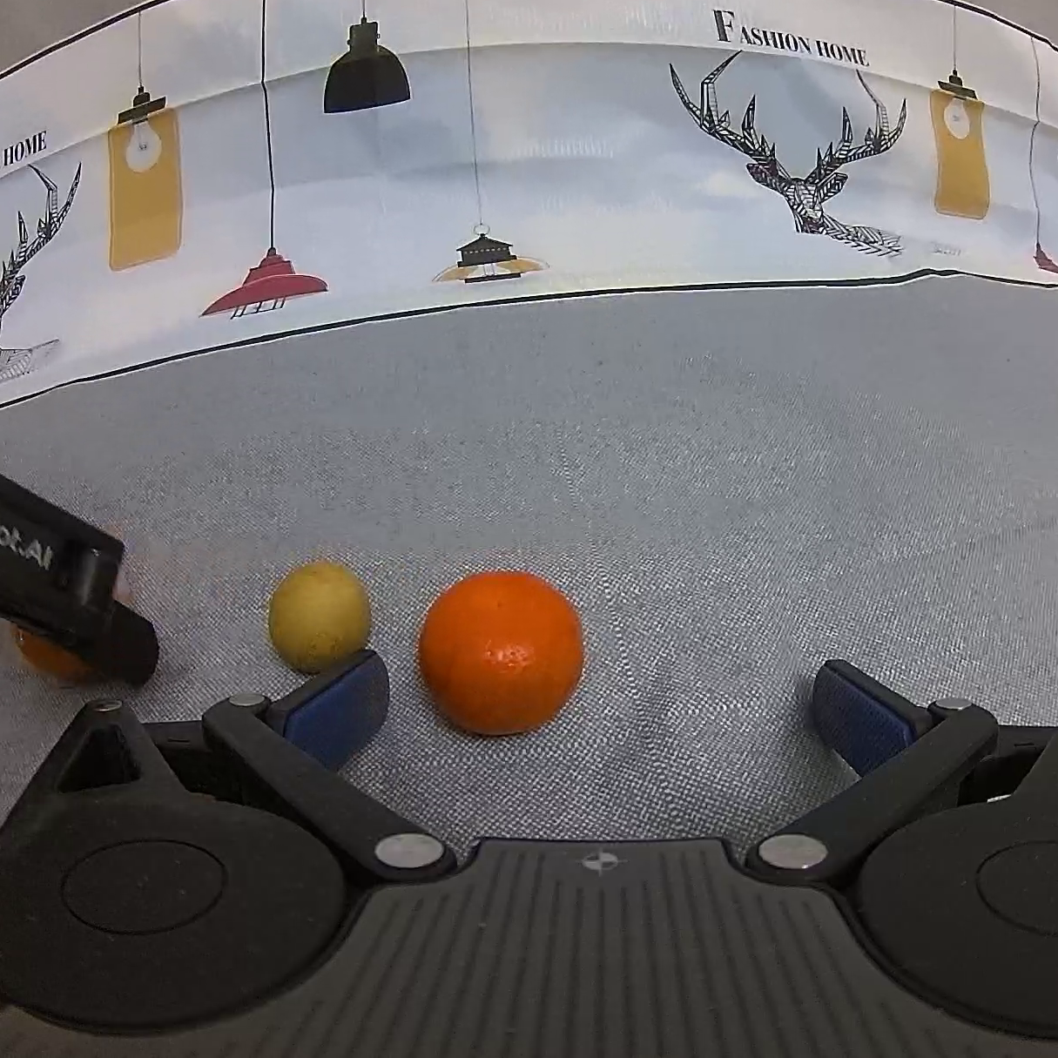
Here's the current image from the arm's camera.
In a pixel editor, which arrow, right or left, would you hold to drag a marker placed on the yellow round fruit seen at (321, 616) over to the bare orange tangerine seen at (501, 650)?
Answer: right
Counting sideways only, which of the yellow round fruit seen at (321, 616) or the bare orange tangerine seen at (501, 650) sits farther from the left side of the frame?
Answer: the bare orange tangerine
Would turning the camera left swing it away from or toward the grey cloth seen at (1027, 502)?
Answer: away from
